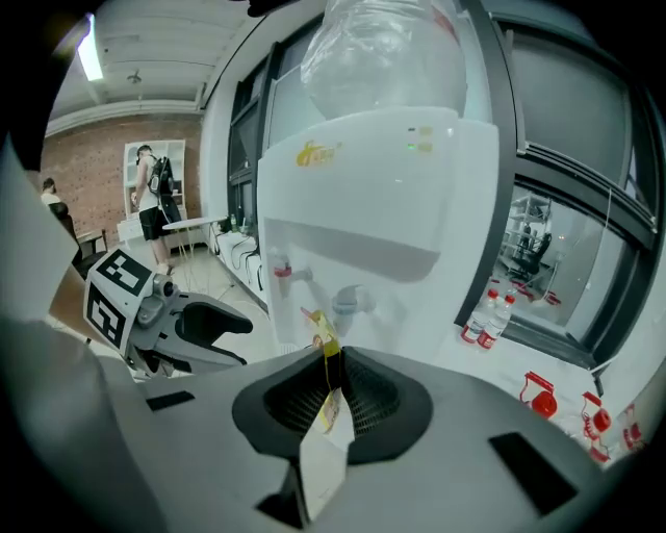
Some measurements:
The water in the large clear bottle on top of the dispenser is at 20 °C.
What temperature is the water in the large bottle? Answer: 20 °C
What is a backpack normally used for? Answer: It is used for carrying belongings on one's back.
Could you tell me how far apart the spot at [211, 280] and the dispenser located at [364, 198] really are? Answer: 202.6 cm
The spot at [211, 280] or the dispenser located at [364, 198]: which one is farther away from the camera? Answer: the spot at [211, 280]
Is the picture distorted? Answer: Yes, the wide-angle lens bends the scene and leaves dark corners.
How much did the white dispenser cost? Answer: The photo doesn't show what the dispenser cost, so I can't tell.
